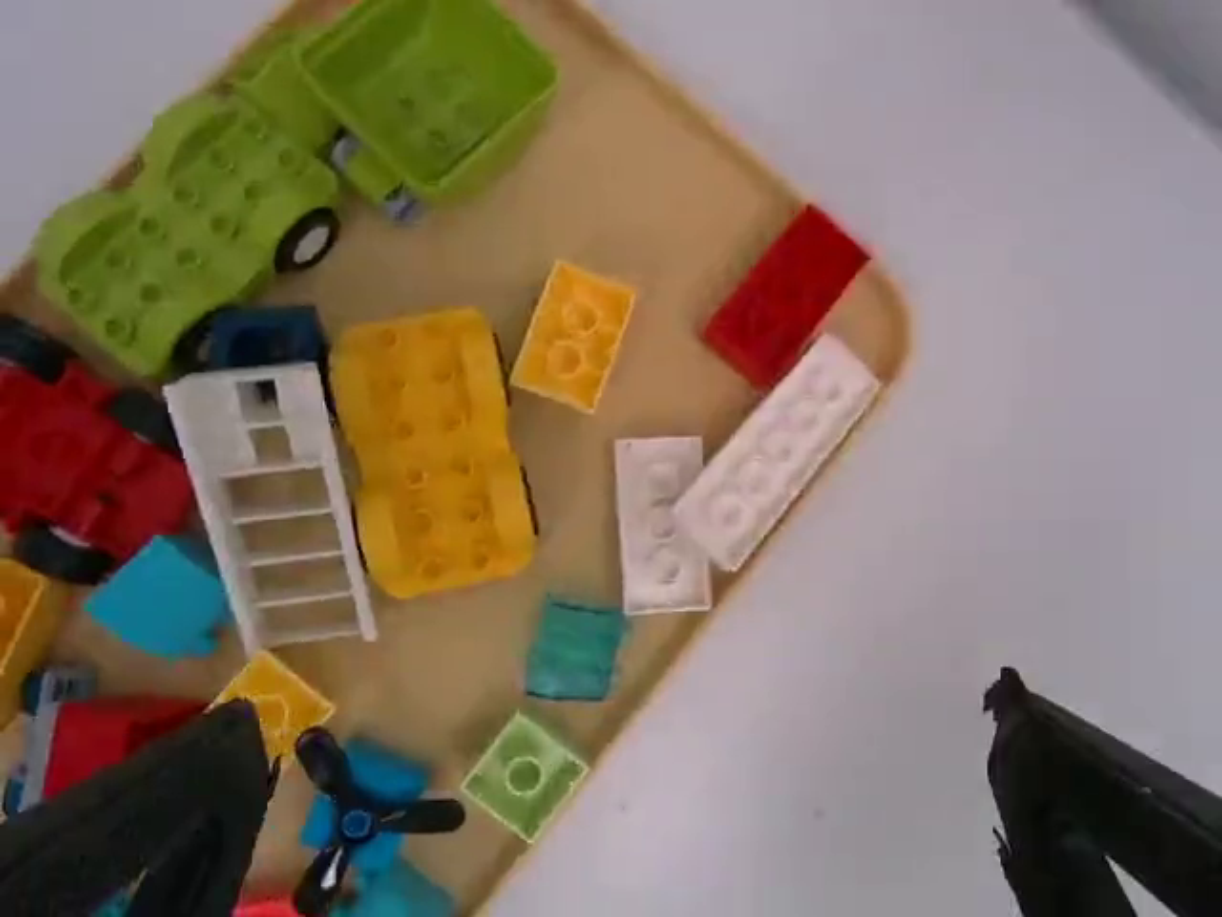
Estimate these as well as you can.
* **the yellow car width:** 53 mm
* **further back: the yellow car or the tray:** The tray
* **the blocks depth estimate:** 279 mm
